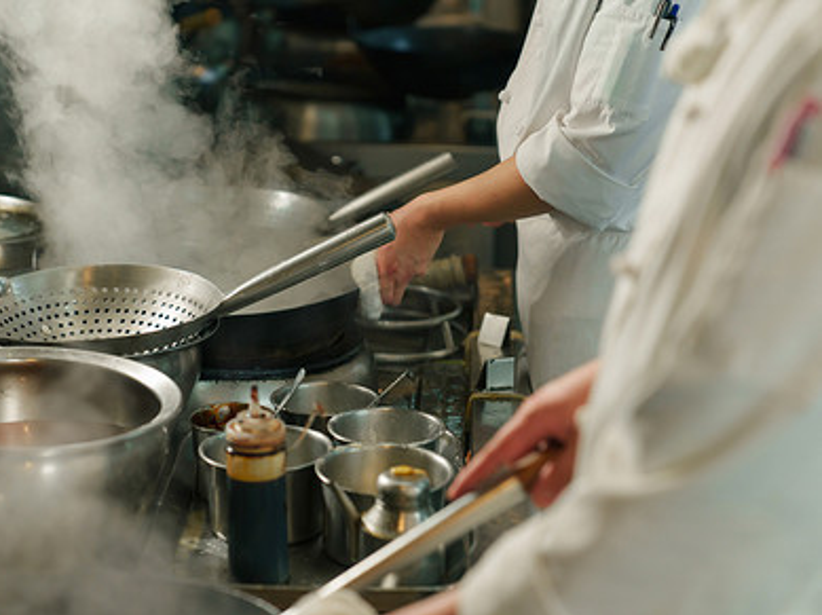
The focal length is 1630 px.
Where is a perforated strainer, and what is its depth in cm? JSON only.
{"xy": [144, 299], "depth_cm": 184.7}
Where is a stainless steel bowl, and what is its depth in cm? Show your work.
Location: (364, 487)
Edge pixels: (324, 516), (430, 451)
Apparent size = sqrt((430 - 324)^2 + (516 - 451)^2) = 124 px
Actual size: about 12.4 cm
Distance from the camera = focal length * actual size / apparent size = 1630 * 12.4 / 124 = 163.0 cm
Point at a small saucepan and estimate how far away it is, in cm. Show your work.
Location: (294, 480)
Edge pixels: (201, 478), (318, 485)
Apparent size = sqrt((318 - 201)^2 + (485 - 478)^2) = 117 px
Actual size: about 11.5 cm
Distance from the camera = focal length * actual size / apparent size = 1630 * 11.5 / 117 = 160.2 cm
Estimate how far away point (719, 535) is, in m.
1.112
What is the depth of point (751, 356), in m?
1.092
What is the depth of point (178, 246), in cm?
223.1
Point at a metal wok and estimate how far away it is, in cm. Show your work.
Location: (305, 303)
Edge pixels: (222, 368), (440, 155)
Apparent size = sqrt((440 - 222)^2 + (368 - 155)^2) = 305 px
Actual size: about 36.9 cm
Distance from the camera = focal length * actual size / apparent size = 1630 * 36.9 / 305 = 197.2 cm
